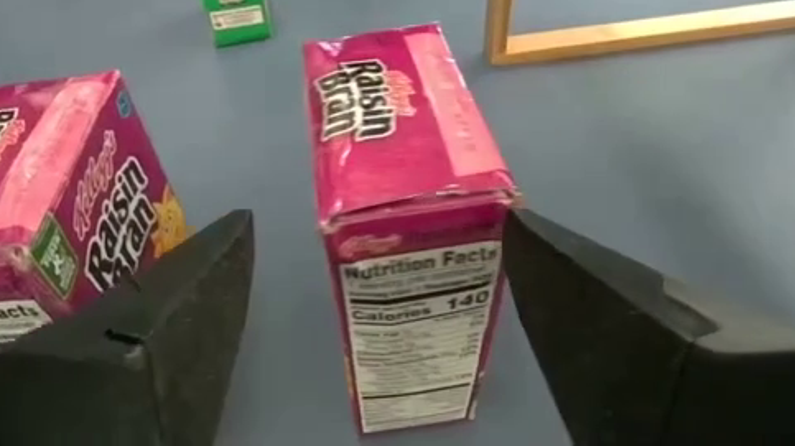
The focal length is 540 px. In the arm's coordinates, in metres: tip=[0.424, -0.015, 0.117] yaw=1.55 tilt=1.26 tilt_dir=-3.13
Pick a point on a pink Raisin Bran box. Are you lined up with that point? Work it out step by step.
Pink Raisin Bran box: pixel (415, 190)
Going straight down, the gripper lands at: (390, 245)
Gap right in the image ≈ 0.005 m
Gap up in the image ≈ 0.005 m
Image right, in the arm's axes = (cos(yaw), sin(yaw)) = (cos(1.55), sin(1.55)) = (0.021, 1.000)
Image up, in the arm's axes = (-sin(yaw), cos(yaw)) = (-1.000, 0.021)
Move = gap right · image right + gap up · image up = 0.005 · (0.021, 1.000) + 0.005 · (-1.000, 0.021) = (-0.005, 0.005) m
New position = tip + move = (0.424, -0.015) + (-0.005, 0.005) = (0.419, -0.010) m
Length of the move = √((-0.005)² + 0.005²) = 0.007 m
Lined up (within 0.02 m)? 0.007 < 0.02, so yes
